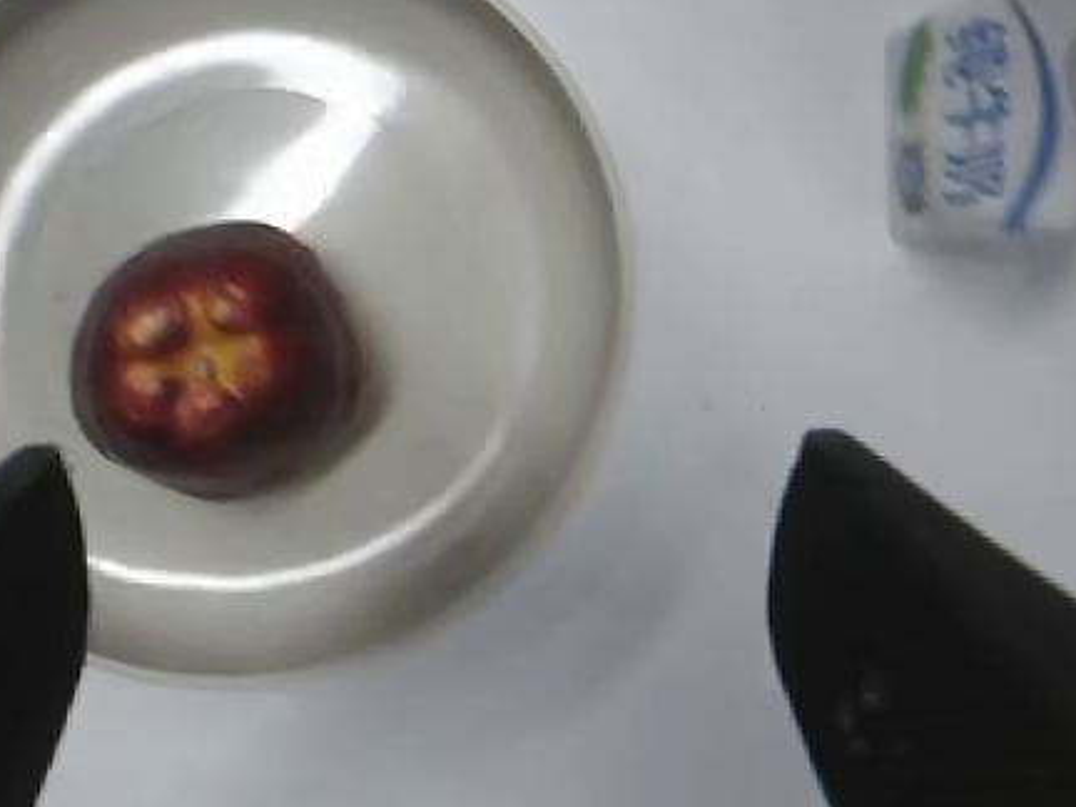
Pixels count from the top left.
Measured point to point, the plate located at [509, 105] and the apple located at [212, 354] are 10.6 centimetres apart.
For the apple, the width is 6.7 centimetres.
The image puts the plate at a depth of 32.7 centimetres.
